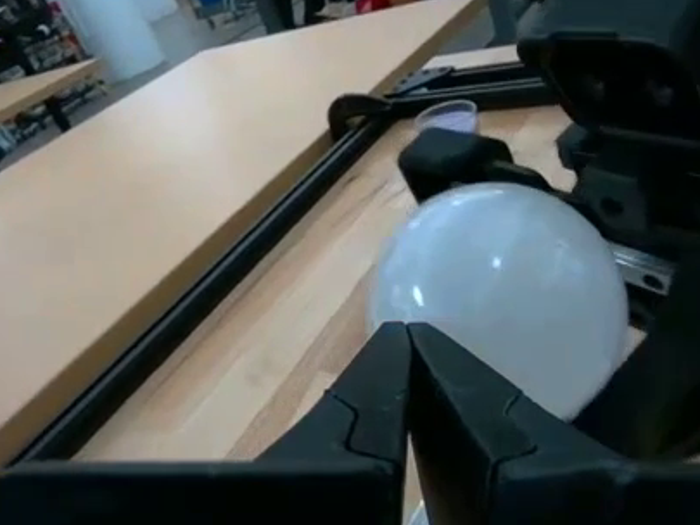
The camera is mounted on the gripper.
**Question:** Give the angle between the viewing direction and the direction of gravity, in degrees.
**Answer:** 56 degrees.

